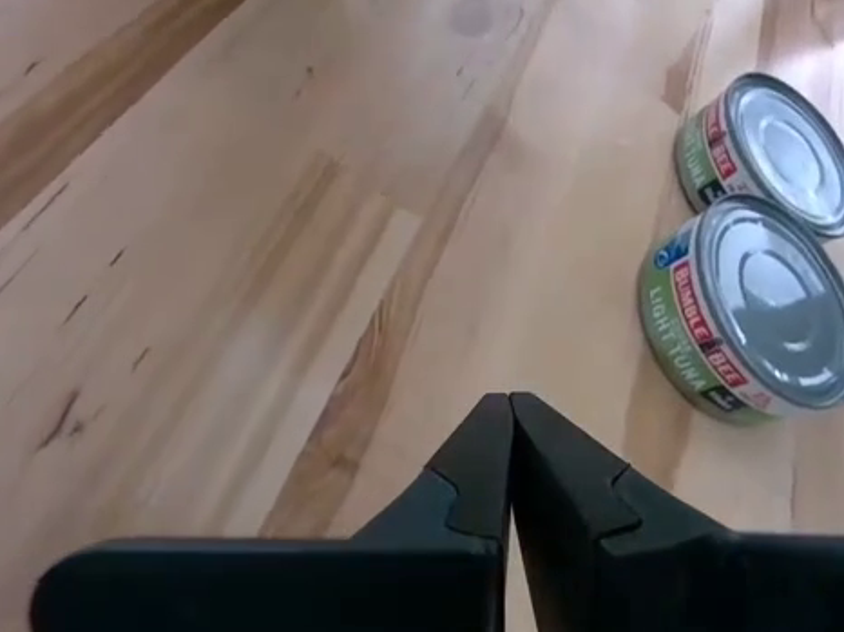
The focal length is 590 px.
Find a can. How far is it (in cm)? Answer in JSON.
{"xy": [743, 299], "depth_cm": 19.3}
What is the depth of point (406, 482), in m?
0.153
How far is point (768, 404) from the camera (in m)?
0.196
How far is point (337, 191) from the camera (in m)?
0.176
